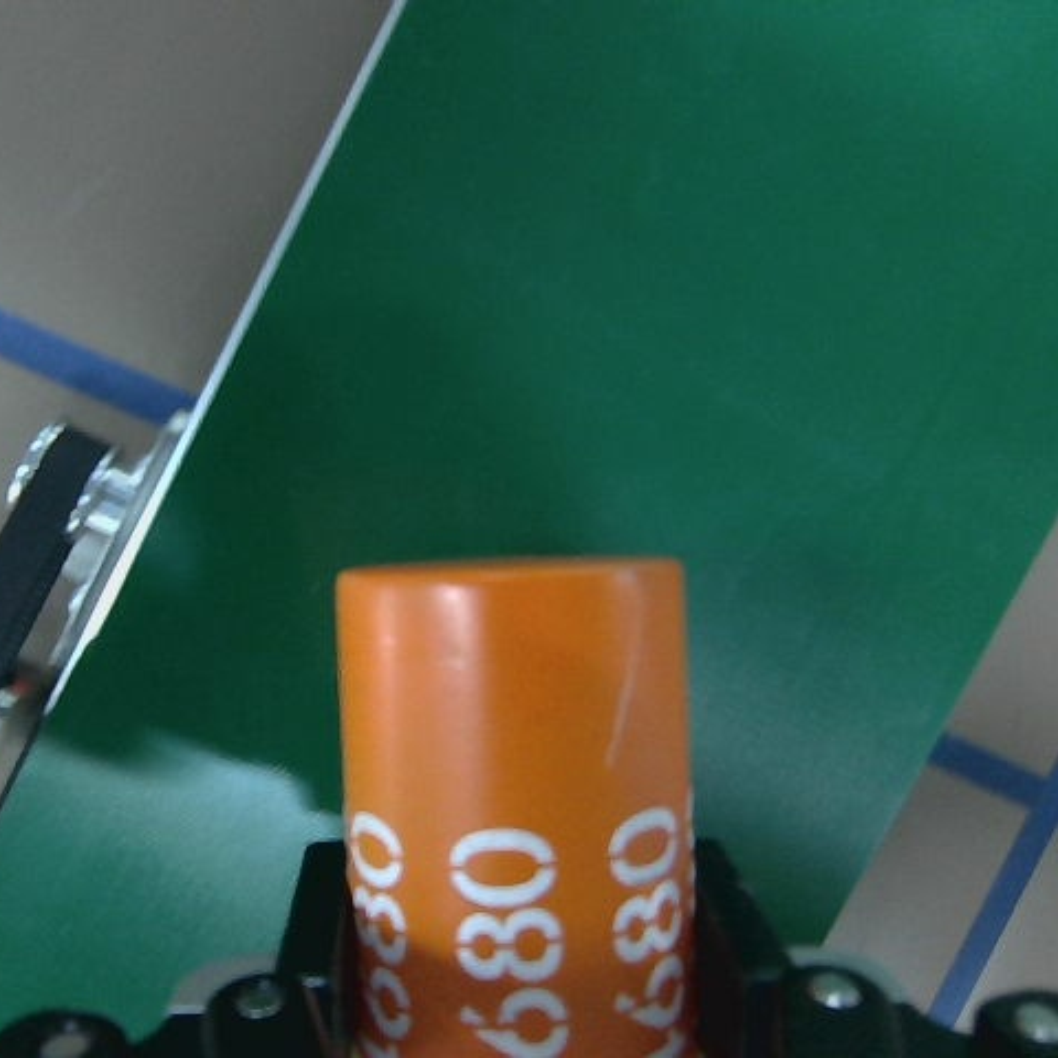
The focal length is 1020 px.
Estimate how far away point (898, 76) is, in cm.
17.6
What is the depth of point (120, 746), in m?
0.18
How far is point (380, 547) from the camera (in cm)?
17.7
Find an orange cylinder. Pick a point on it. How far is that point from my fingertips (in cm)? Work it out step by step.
Where the fingertips would meet: pixel (510, 899), depth ≈ 16.0 cm
Orange cylinder: pixel (510, 748), depth ≈ 11.7 cm
Forward = object depth − fingertip depth = 11.7 − 16.0 = -4.3 cm
Right of the fingertips ≈ -0.3 cm
Down from the fingertips ≈ -3.3 cm
Total distance = √(forward² + right² + down²) = √((-4.3)² + (-0.3)² + (-3.3)²) = 5.4 cm
